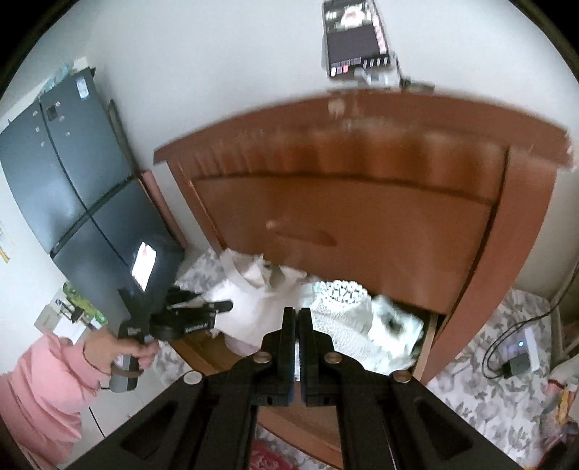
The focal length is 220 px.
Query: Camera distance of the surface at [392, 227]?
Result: ~17.8 cm.
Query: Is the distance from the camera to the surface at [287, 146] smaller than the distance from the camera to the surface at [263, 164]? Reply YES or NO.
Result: YES.
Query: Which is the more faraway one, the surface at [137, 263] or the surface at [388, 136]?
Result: The surface at [137, 263].
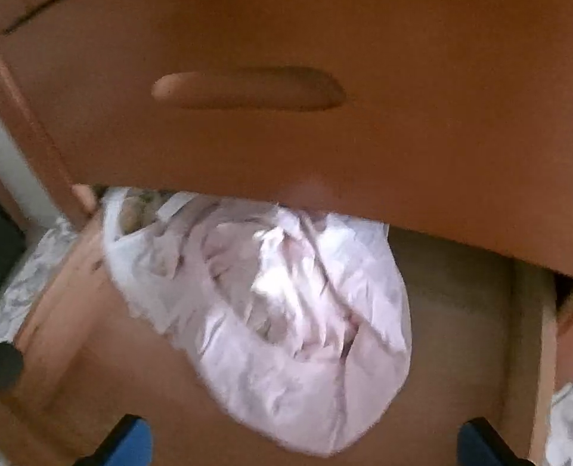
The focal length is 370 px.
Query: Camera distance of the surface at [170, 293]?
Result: ~28.3 cm.
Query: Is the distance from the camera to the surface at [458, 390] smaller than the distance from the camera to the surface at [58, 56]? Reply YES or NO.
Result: NO.
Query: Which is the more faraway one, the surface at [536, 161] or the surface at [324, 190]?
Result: The surface at [324, 190].
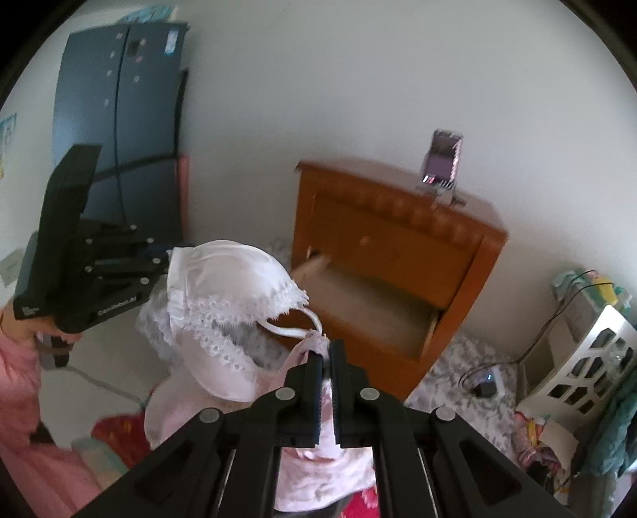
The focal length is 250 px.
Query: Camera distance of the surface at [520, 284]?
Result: ~65.5 cm.
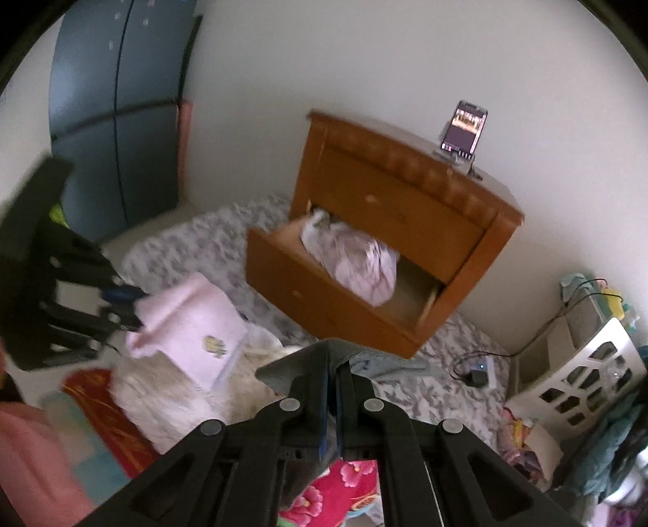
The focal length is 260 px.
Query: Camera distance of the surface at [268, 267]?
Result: ~49.9 cm.
